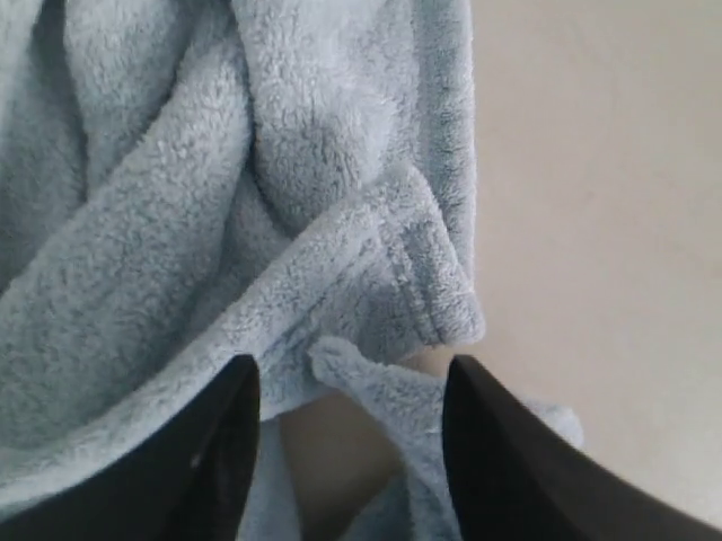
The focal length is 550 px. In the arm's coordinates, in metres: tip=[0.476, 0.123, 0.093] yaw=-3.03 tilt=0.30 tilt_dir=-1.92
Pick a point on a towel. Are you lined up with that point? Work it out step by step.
Towel: at (239, 175)
Going straight down, the gripper lands at: (328, 327)
Offset right in the image ~ -0.029 m
Offset up in the image ~ 0.049 m
Image right, in the arm's axes = (cos(yaw), sin(yaw)) = (cos(-3.03), sin(-3.03)) = (-0.994, -0.111)
Image up, in the arm's axes = (-sin(yaw), cos(yaw)) = (0.111, -0.994)
Move = offset right * image right + offset up * image up = -0.029 * (-0.994, -0.111) + 0.049 * (0.111, -0.994) = (0.034, -0.045) m
Target = tip + move = (0.476, 0.123) + (0.034, -0.045) = (0.510, 0.078) m
Distance to move = sqrt(0.034**2 + (-0.045)**2) = 0.056 m
Lined up (within 0.02 m)? 0.056 >= 0.02, so no
